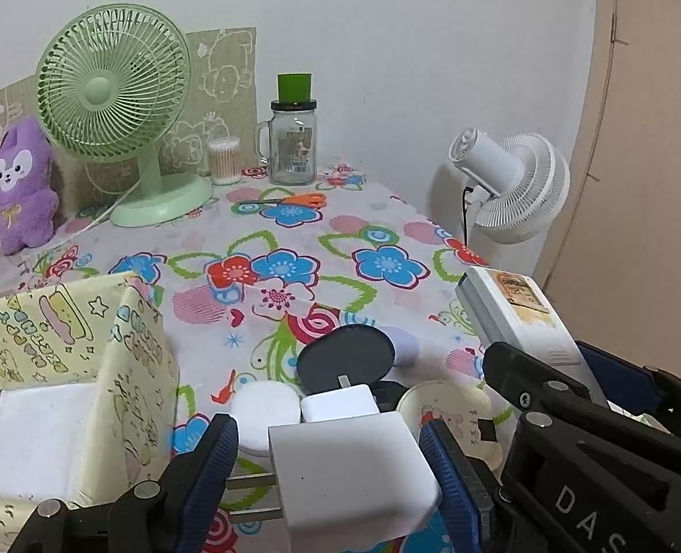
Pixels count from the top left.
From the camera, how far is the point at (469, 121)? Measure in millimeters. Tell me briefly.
The camera is separated from the point at (469, 121) by 820 millimeters.
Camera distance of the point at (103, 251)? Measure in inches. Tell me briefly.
The camera sees the point at (103, 251) at a depth of 15.7 inches.
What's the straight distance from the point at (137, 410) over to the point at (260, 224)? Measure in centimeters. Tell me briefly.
The distance separating the point at (137, 410) and the point at (260, 224) is roughly 33.6 centimeters.
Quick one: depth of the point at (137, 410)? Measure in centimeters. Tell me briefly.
Measured from the camera, the point at (137, 410) is 14.5 centimeters away.
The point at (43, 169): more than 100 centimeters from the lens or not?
no
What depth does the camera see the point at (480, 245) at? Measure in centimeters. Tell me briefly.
The distance between the lens and the point at (480, 245) is 111.8 centimeters.
